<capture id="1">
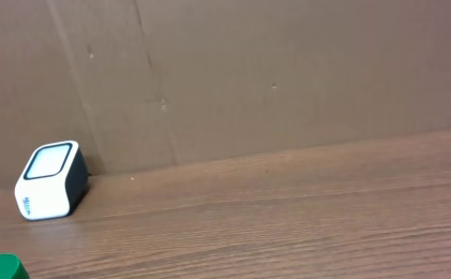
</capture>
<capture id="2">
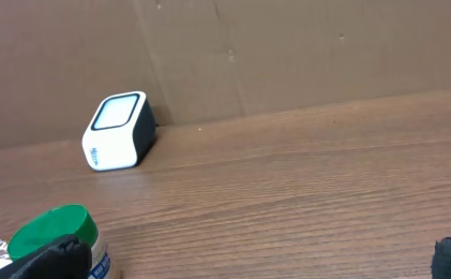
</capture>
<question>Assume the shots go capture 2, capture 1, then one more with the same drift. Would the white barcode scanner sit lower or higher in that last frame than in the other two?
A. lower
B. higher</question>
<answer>A.</answer>
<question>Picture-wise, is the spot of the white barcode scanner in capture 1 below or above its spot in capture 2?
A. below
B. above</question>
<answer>A.</answer>
